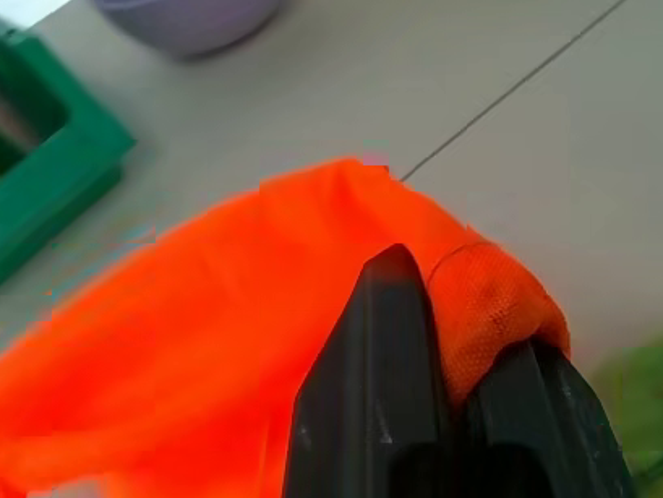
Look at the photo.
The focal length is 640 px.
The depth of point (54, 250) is 33 cm.
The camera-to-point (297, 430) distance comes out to 7 cm.
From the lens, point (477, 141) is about 26 cm away.
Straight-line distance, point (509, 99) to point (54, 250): 23 cm.
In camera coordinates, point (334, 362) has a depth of 7 cm.
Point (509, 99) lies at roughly 27 cm from the camera.
